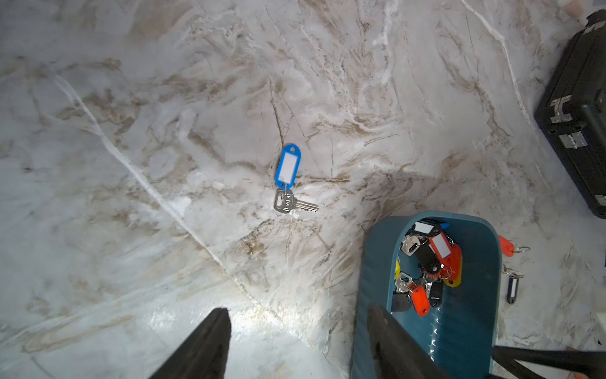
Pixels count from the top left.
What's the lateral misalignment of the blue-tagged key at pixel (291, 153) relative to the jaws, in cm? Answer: left by 0.9 cm
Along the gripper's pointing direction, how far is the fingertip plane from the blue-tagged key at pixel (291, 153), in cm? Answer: 16.4 cm
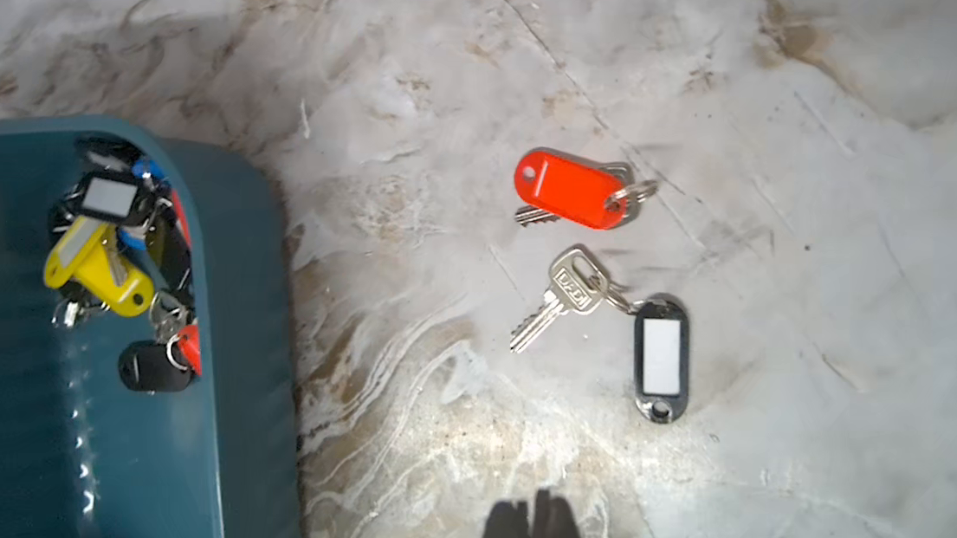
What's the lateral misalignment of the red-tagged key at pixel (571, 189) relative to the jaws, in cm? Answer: right by 1.4 cm
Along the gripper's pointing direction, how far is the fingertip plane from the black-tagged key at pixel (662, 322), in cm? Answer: 13.0 cm
